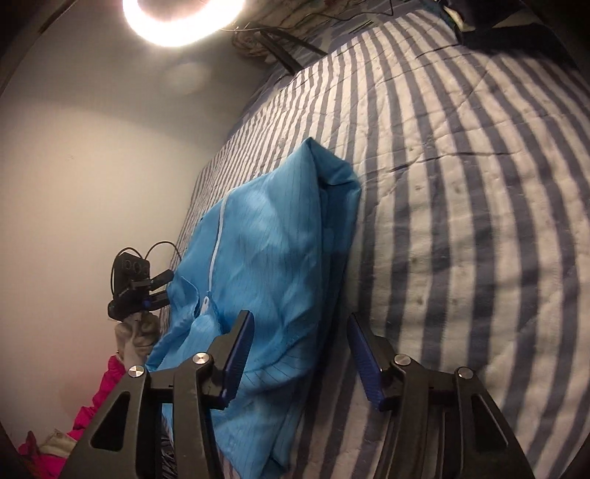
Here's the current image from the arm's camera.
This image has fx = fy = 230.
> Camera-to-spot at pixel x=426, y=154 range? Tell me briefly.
About 4.3 inches from the camera.
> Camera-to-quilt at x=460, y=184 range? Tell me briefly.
About 3.5 inches from the camera.
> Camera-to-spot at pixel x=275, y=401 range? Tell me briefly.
About 4.5 inches from the camera.
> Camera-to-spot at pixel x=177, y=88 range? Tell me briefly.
About 22.6 inches from the camera.
